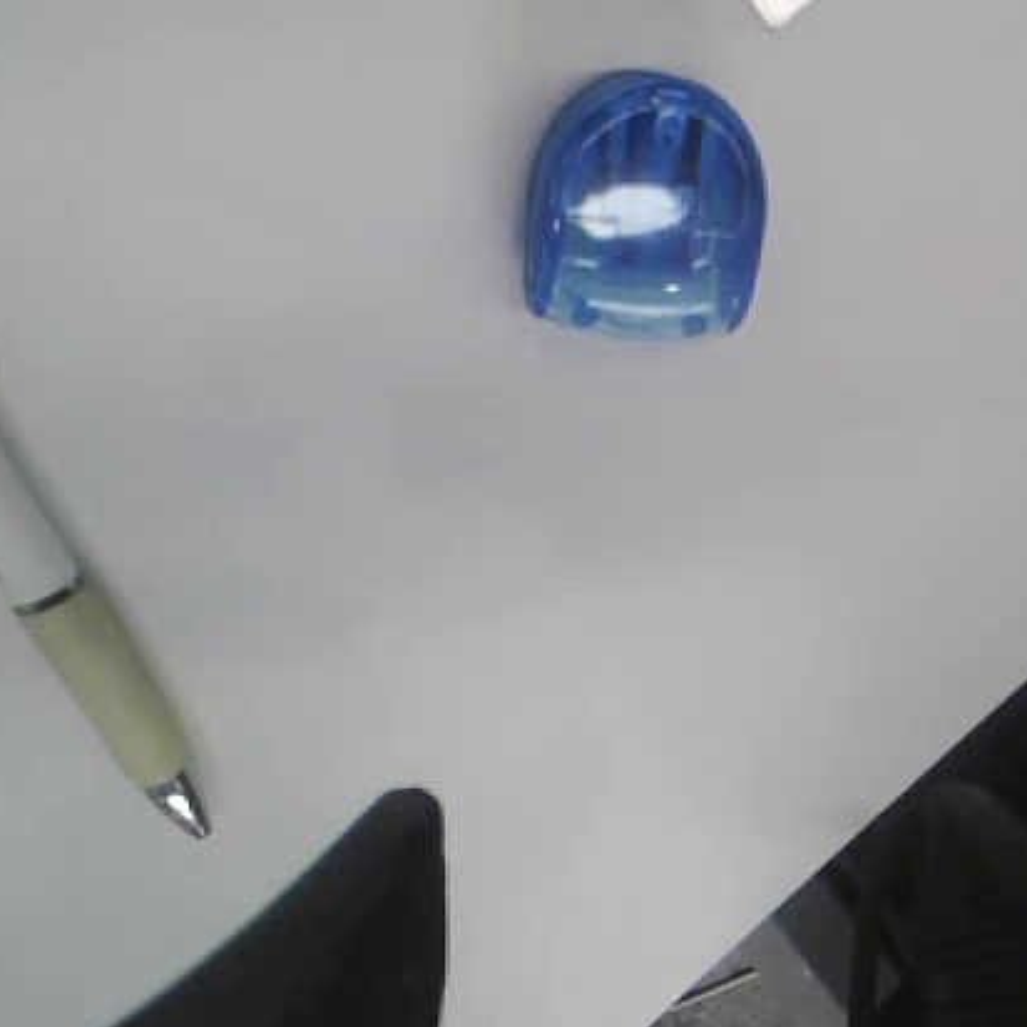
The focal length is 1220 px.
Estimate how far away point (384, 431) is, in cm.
20.7
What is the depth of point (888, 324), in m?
0.219
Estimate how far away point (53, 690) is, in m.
0.213
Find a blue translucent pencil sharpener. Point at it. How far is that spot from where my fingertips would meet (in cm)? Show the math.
Where the fingertips would meet: pixel (685, 879), depth ≈ 12.0 cm
Blue translucent pencil sharpener: pixel (647, 187), depth ≈ 18.5 cm
Ahead = object depth - fingertip depth = 18.5 - 12.0 = 6.5 cm
Right of the fingertips ≈ -0.4 cm
Down from the fingertips ≈ -8.7 cm
Total distance = √(ahead² + right² + down²) = √(6.5² + (-0.4)² + (-8.7)²) = 10.9 cm
